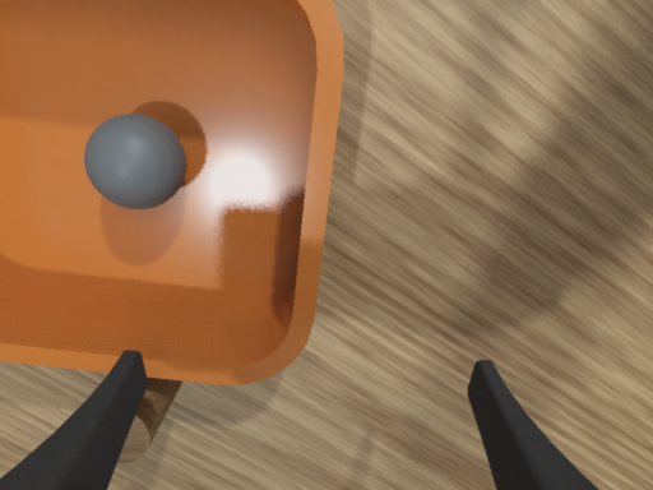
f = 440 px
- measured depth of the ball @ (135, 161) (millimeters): 150
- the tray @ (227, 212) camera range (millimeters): 191
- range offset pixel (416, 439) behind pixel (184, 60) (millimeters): 62
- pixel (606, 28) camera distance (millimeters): 167
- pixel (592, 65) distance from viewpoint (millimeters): 172
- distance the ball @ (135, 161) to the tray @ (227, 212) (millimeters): 49
